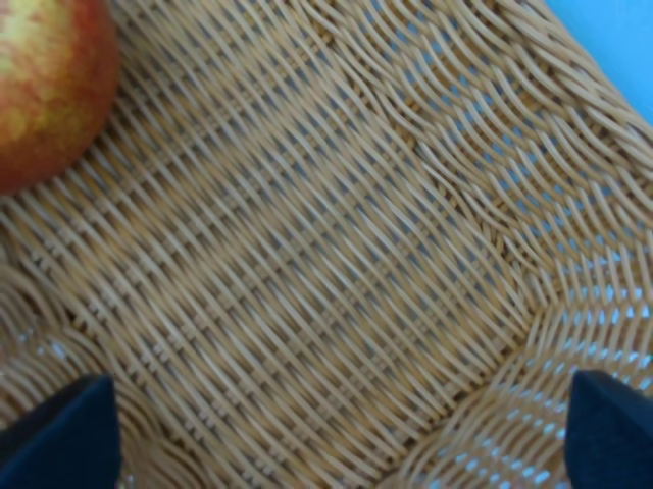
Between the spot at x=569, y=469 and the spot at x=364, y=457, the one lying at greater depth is the spot at x=364, y=457.
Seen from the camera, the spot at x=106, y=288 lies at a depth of 20.7 cm.
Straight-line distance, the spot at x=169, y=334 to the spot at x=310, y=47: 11.7 cm.
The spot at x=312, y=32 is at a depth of 23.2 cm.
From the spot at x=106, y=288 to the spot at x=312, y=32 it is 12.0 cm.
